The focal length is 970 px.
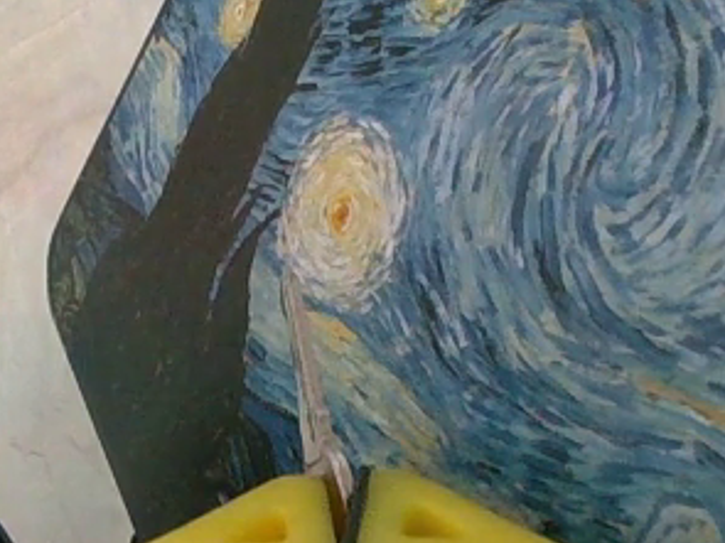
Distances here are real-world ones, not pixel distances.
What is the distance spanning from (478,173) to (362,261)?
0.064 feet

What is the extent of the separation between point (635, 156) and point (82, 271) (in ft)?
0.36

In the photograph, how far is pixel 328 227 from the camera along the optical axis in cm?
12.1

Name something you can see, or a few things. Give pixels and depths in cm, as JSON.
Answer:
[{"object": "key", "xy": [313, 411], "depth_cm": 11.8}, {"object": "tin", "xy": [664, 116], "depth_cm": 8.8}]

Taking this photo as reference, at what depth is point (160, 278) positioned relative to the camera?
0.15 metres

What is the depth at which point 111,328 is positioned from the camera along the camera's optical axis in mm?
158

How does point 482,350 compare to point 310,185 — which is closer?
point 482,350

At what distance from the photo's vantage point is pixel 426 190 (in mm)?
109

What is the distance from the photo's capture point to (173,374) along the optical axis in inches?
5.65

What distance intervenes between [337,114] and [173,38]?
0.05 m

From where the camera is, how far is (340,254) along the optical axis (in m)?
0.12

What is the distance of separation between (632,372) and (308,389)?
0.142ft

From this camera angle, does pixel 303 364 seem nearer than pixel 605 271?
No

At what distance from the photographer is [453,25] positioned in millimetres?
109

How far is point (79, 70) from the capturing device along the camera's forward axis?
0.35 meters

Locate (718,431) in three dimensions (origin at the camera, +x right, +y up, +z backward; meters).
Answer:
(0.029, -0.013, -0.082)

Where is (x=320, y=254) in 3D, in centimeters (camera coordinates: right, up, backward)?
(-0.5, 0.2, -12.2)

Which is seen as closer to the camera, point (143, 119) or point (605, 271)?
point (605, 271)
